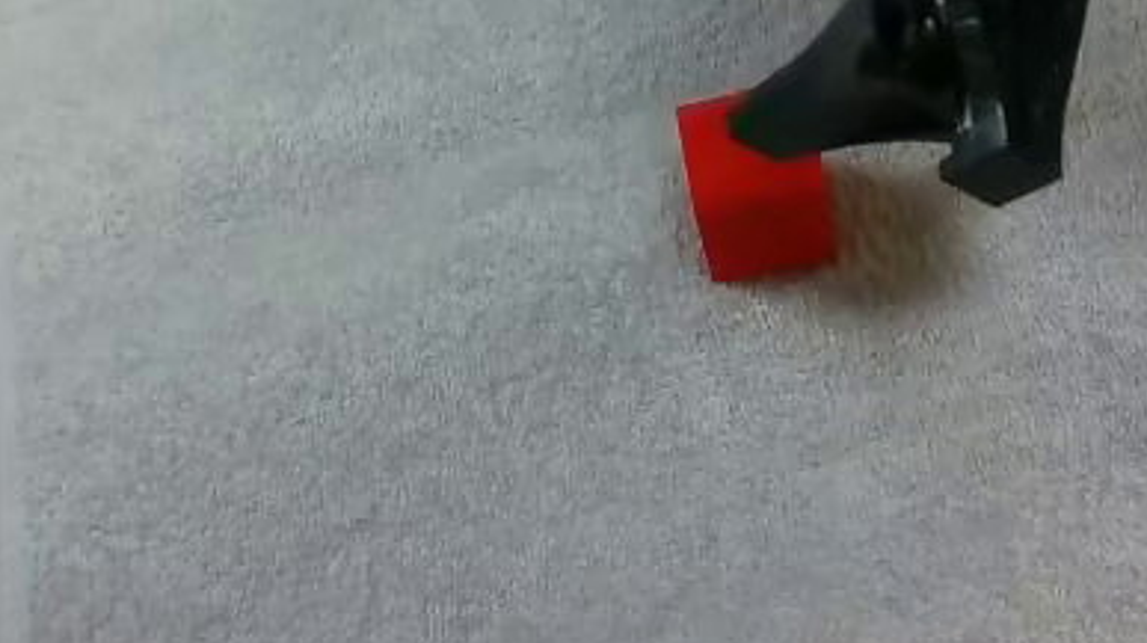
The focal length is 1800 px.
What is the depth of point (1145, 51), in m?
0.557
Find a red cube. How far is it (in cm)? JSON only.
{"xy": [766, 211], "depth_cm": 51.0}
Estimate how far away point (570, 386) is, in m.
0.526
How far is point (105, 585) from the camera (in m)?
0.515
